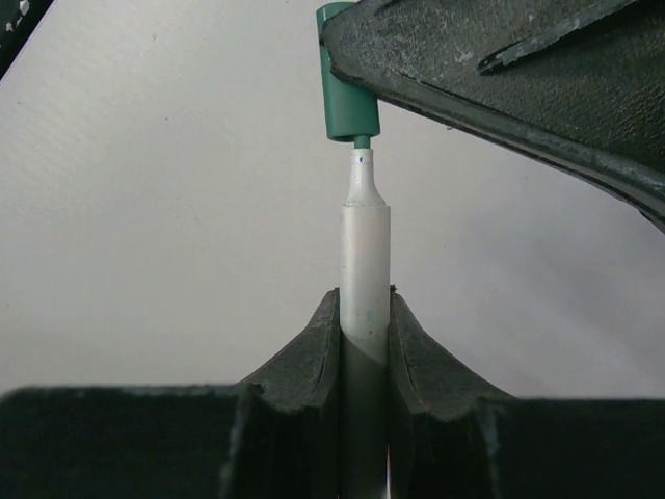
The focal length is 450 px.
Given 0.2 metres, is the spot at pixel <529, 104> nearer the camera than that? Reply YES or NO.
YES.
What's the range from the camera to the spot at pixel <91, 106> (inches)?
8.5 inches.
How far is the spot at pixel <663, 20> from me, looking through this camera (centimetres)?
7.3 centimetres.
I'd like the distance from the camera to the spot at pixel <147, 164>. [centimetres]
22.5 centimetres.
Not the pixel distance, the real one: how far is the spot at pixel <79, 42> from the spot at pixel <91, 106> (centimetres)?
2.8 centimetres.
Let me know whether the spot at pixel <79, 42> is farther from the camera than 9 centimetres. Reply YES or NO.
YES.
